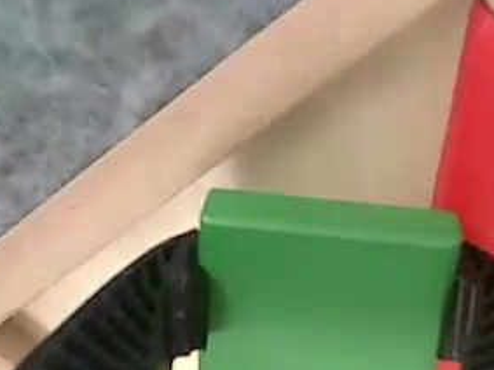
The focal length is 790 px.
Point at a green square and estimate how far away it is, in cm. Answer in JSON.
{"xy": [330, 288], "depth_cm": 11.6}
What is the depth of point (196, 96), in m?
0.122
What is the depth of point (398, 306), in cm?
11.7
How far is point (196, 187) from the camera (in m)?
0.133
